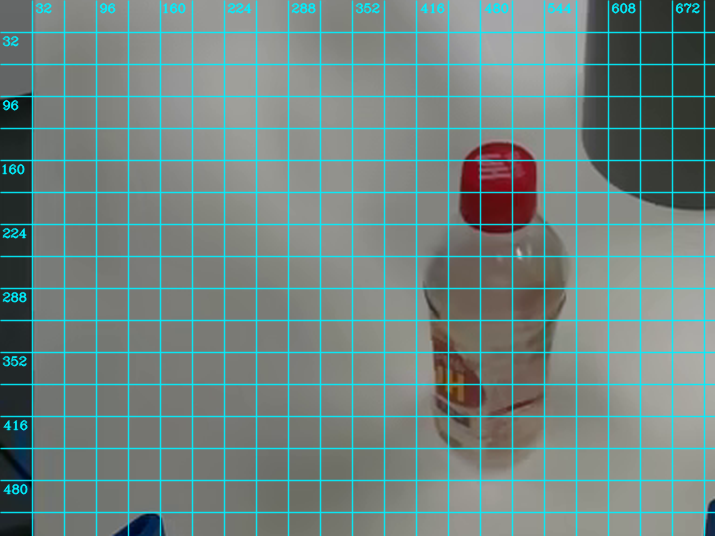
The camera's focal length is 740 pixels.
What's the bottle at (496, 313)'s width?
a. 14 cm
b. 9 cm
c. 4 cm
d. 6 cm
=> d
